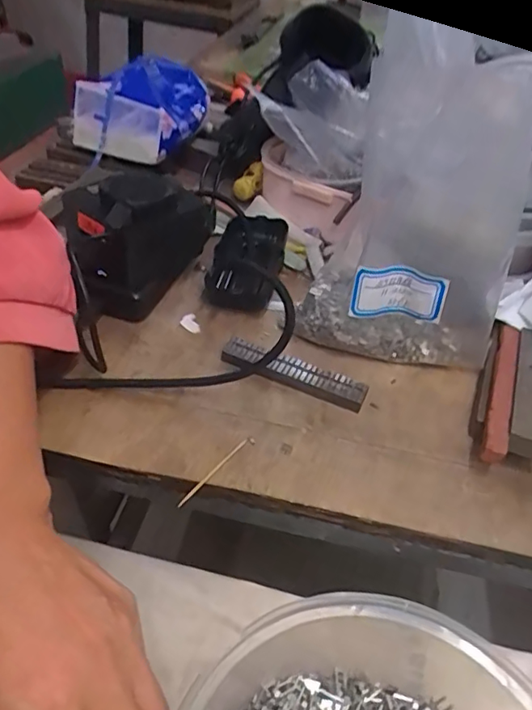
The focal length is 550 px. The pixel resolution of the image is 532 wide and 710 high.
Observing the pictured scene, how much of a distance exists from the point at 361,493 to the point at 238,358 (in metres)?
0.120

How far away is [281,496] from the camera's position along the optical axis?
0.987 ft

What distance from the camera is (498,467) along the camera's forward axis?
32.5 cm

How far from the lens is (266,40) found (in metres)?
0.913

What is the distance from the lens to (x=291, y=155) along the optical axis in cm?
47.9

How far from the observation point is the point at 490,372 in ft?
1.195

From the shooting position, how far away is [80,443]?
31.2cm

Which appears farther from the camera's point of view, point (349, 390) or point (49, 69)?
point (49, 69)

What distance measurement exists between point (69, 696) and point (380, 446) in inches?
8.17

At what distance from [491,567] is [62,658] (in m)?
0.253

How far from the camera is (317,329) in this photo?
38.1 cm

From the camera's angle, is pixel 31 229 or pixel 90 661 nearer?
pixel 90 661

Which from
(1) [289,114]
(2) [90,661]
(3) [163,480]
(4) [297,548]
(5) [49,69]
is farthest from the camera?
(5) [49,69]

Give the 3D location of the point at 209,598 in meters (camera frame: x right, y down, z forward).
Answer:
(-0.029, 0.125, 0.283)

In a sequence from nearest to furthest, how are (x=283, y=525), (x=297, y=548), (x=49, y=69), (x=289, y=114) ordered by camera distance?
(x=283, y=525)
(x=297, y=548)
(x=289, y=114)
(x=49, y=69)

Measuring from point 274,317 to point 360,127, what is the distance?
0.560 ft

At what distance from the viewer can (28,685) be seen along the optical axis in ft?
0.597

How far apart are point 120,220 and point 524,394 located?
273mm

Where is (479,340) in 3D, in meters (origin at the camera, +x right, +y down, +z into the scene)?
(0.152, -0.010, 0.391)

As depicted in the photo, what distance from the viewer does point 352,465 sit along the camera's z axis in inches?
12.65

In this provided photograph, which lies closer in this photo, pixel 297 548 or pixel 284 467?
pixel 284 467

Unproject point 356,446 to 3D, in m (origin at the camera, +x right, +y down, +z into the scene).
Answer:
(0.055, 0.055, 0.332)

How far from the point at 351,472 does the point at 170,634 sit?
128mm
